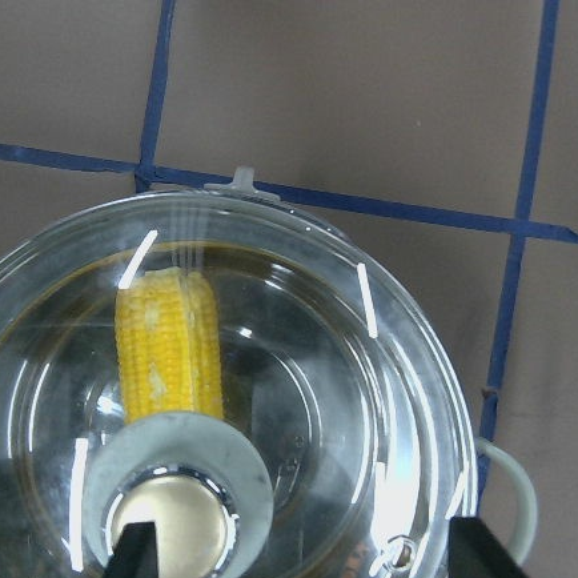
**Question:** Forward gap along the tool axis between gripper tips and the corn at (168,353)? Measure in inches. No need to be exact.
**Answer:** 5 in

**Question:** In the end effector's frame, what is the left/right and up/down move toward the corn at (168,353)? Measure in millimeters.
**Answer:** 53 mm to the left, 30 mm up

